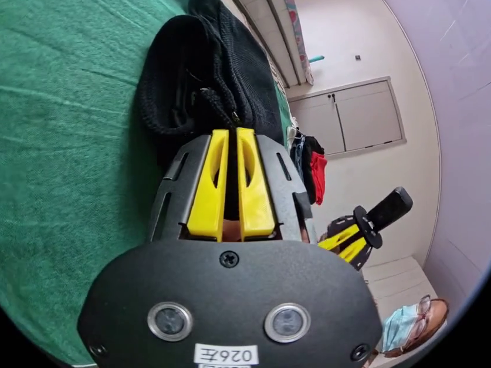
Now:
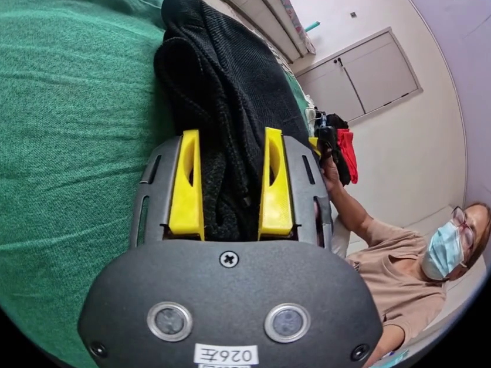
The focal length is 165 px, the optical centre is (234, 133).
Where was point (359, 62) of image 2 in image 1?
[352, 102]
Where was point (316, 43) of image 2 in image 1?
[316, 75]
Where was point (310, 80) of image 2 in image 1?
[300, 108]
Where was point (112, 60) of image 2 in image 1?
[151, 19]
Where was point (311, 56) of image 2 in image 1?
[308, 86]
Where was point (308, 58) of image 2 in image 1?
[305, 88]
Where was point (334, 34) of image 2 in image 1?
[334, 71]
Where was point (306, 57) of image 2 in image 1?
[303, 86]
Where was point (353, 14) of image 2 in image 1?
[357, 57]
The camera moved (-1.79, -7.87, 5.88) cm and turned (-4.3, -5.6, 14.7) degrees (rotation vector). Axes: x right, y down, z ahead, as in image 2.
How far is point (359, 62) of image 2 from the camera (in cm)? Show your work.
In image 1: (352, 102)
Lens distortion: too large to triangulate
Depth by eye ≈ 201.8 cm
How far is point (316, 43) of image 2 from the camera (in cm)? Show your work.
In image 1: (316, 75)
Lens distortion: too large to triangulate
Depth by eye ≈ 235.6 cm
